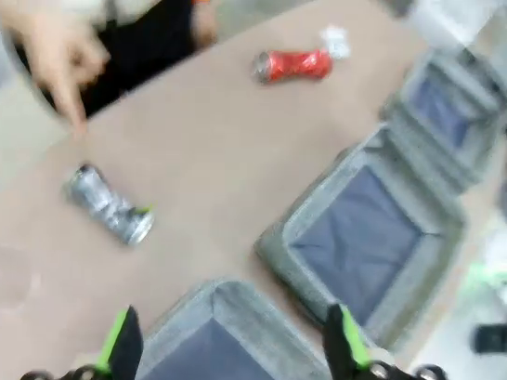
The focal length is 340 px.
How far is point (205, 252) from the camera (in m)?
0.42
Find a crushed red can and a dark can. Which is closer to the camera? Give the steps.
Crushed red can: pixel (292, 65), depth ≈ 48.9 cm
Dark can: pixel (110, 206), depth ≈ 37.8 cm
Compare the depths: 37.8 < 48.9
Closer to the camera: dark can
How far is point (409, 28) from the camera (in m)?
0.67
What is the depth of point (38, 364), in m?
0.35
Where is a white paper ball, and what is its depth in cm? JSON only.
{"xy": [335, 42], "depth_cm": 55.1}
